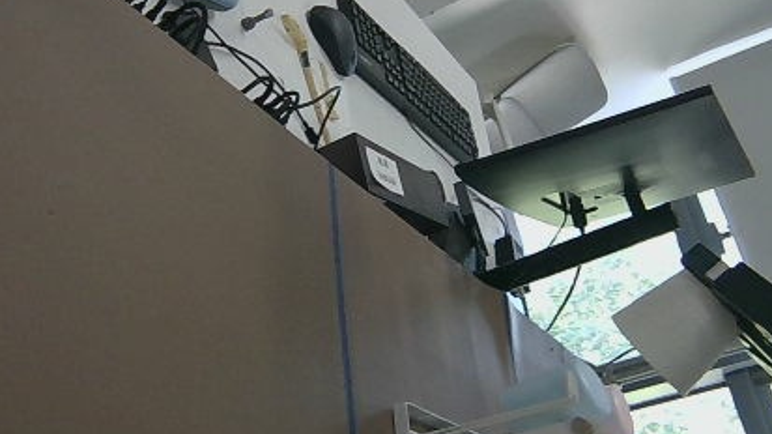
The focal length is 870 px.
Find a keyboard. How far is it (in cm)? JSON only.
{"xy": [387, 64], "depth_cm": 138.7}
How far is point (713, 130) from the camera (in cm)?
107.6
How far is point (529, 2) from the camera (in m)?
2.481
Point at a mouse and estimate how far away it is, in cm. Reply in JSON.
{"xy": [329, 25], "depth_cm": 121.7}
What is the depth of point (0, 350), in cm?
45.8
